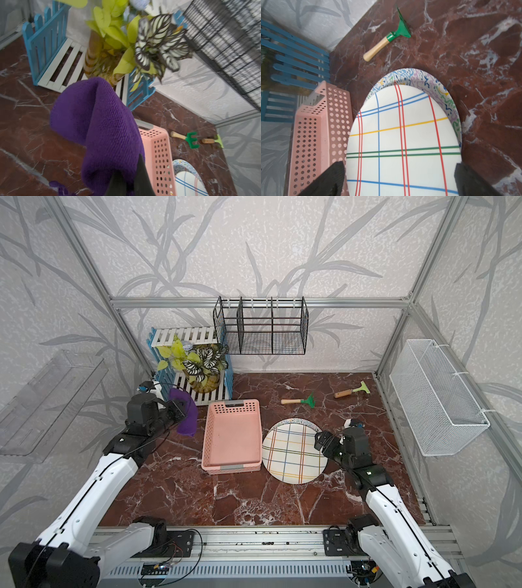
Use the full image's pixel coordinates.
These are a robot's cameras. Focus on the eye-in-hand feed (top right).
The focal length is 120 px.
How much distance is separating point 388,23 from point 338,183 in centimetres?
38.0

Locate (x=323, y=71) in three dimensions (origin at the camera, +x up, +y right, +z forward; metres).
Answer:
(0.101, -0.276, 0.528)

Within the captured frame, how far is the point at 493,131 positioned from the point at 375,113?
0.22 metres

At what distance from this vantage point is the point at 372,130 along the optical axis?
0.28 metres

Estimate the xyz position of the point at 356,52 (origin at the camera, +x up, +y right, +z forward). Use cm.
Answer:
(15.3, -12.5, 45.1)

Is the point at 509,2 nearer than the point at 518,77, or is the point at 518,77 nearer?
the point at 518,77

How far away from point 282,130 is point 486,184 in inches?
37.31

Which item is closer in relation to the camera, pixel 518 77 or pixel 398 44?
pixel 518 77

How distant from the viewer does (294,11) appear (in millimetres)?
462

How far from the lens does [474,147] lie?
18.3cm

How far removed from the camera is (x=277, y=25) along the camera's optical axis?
493mm

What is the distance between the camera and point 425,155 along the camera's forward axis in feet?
0.65

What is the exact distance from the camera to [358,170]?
28.1 cm

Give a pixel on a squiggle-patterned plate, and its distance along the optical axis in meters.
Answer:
(443, 89), 0.215 meters

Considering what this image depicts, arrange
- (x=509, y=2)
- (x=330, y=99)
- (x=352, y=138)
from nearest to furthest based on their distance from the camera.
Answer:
1. (x=509, y=2)
2. (x=352, y=138)
3. (x=330, y=99)

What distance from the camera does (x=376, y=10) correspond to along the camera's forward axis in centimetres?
42.0

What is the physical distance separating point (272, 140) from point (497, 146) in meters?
0.94

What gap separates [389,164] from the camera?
237 millimetres
